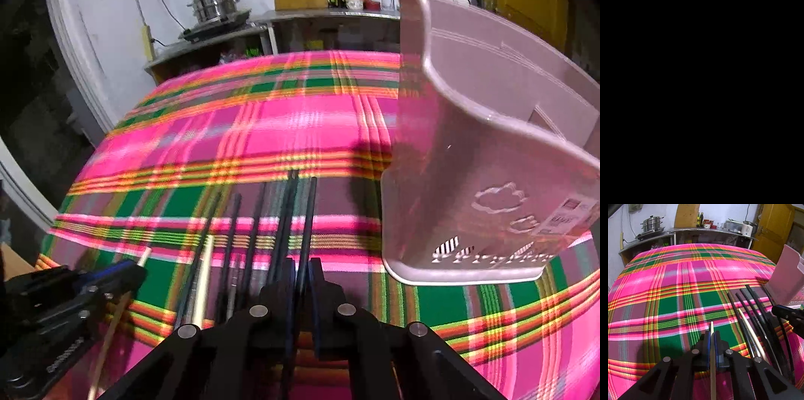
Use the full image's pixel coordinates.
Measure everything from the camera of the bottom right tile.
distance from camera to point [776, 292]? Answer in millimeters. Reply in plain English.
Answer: The distance from the camera to point [776, 292] is 188 mm.
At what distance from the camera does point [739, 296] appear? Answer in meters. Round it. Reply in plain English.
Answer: Along the camera's viewing axis, point [739, 296] is 0.18 m out.
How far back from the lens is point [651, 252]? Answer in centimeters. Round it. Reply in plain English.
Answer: Point [651, 252] has a depth from the camera of 34 cm.
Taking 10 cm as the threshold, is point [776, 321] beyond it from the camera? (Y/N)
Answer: Y
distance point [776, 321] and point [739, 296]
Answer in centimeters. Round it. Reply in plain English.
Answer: The distance separating point [776, 321] and point [739, 296] is roughly 10 cm.
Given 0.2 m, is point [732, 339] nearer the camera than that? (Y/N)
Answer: Y
